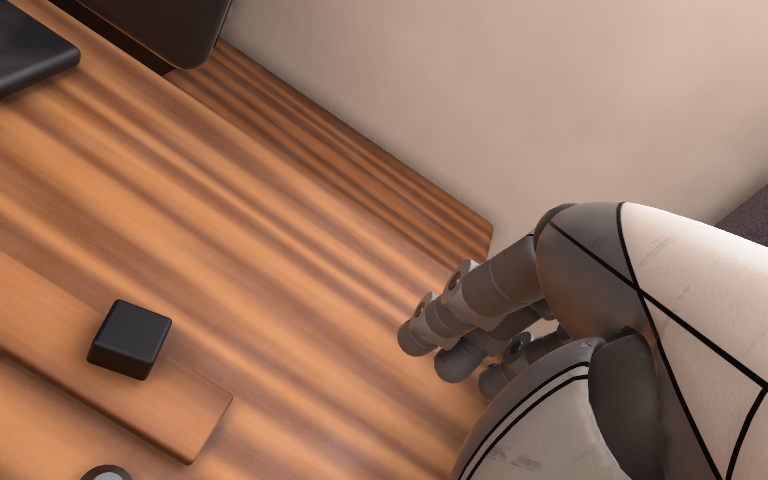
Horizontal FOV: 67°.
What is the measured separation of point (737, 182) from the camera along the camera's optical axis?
1.05m

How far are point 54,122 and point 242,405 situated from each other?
0.26 m

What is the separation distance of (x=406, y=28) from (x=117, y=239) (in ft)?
2.61

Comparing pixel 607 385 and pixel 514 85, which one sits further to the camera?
pixel 514 85

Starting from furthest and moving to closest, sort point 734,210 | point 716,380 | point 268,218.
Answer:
point 734,210
point 268,218
point 716,380

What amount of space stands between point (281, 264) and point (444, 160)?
77.3 centimetres

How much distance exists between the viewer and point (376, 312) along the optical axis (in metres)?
0.49

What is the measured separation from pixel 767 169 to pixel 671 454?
1.16 meters

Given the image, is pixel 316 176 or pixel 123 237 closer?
pixel 123 237

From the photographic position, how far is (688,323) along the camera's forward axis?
74mm

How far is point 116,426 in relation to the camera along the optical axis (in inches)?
12.89

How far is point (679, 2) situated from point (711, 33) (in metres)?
0.07

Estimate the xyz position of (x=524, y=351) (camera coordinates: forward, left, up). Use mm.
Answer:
(207, -50, -39)

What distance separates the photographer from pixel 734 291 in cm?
7.3

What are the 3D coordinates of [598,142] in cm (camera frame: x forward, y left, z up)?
(108.4, -39.7, 18.0)

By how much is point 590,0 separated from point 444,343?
36.40 inches

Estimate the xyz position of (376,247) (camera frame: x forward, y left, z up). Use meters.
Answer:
(0.544, 0.007, -0.007)

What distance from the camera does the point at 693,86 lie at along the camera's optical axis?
0.99m

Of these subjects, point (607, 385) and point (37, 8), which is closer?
point (607, 385)

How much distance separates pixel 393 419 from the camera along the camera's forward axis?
16.79 inches

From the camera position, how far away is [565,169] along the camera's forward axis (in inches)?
44.52

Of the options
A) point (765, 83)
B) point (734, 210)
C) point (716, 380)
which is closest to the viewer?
point (716, 380)

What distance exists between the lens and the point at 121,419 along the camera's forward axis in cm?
32.3
